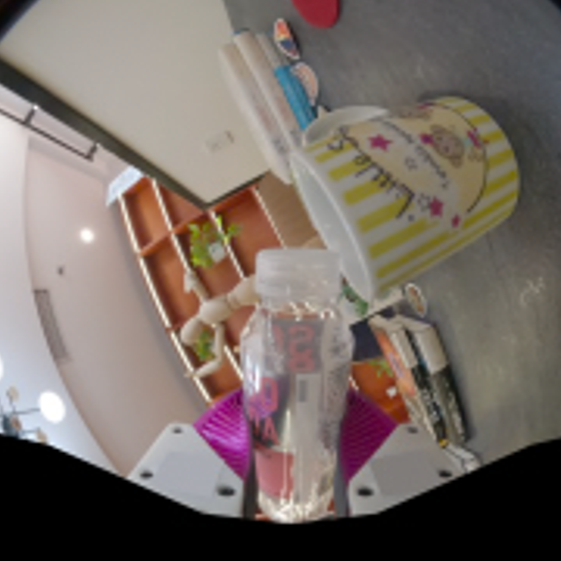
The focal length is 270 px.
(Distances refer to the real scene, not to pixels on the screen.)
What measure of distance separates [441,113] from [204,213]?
2463mm

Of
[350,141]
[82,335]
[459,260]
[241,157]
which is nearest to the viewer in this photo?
[350,141]

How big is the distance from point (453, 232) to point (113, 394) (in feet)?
6.704

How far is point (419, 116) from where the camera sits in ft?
0.349

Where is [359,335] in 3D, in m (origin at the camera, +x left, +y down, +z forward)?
(-0.295, 0.205, 0.976)

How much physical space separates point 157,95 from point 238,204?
2.029 m

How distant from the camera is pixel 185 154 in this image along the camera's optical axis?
2.665 feet

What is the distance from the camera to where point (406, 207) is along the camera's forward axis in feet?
0.332

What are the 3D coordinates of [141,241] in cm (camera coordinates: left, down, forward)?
(148.6, -40.9, 262.4)

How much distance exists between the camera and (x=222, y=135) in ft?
2.683

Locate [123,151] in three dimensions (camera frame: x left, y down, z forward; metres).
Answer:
(0.444, -0.357, 0.601)

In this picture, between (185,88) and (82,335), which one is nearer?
(185,88)

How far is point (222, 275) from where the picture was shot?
2538mm

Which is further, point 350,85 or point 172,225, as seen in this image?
point 172,225

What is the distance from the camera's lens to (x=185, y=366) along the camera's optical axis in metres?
2.548

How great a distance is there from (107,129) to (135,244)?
2.175 meters

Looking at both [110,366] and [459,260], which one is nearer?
[459,260]

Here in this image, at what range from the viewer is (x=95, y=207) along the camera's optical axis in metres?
2.197

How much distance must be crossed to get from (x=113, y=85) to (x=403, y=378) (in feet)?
2.707

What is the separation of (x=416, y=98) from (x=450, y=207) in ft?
0.314

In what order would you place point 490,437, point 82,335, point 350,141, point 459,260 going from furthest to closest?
point 82,335 > point 490,437 > point 459,260 > point 350,141

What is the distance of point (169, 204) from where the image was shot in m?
2.575

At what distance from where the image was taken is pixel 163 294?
8.515ft
